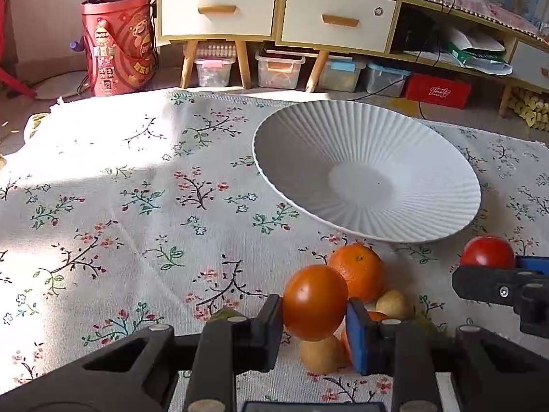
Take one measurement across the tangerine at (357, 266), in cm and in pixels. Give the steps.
Physical span: about 4.3 cm
Edge pixels: (344, 245), (378, 298)
Span in the image = sqrt((378 - 344)^2 + (298 - 245)^2) = 63 px
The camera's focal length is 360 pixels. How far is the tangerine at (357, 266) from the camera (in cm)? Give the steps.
Depth = focal length * physical span / span in the image = 360 * 4.3 / 63 = 24.6 cm
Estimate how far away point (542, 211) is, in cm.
38.7
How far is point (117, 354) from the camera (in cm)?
7.7
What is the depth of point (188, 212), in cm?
28.5
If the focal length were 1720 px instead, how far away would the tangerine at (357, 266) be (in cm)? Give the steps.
Depth = focal length * physical span / span in the image = 1720 * 4.3 / 63 = 117.4 cm
